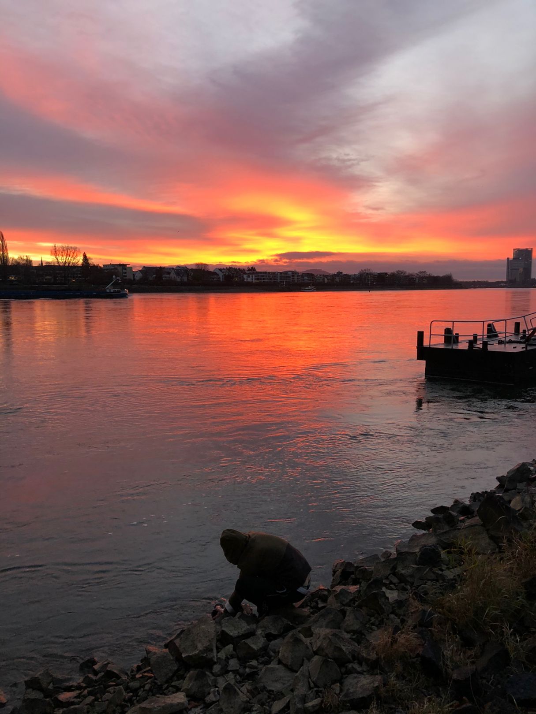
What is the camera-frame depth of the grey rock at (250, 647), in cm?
525.4
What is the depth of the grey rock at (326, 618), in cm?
550.8
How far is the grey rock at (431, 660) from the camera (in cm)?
458.6
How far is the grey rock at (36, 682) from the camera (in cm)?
513.7
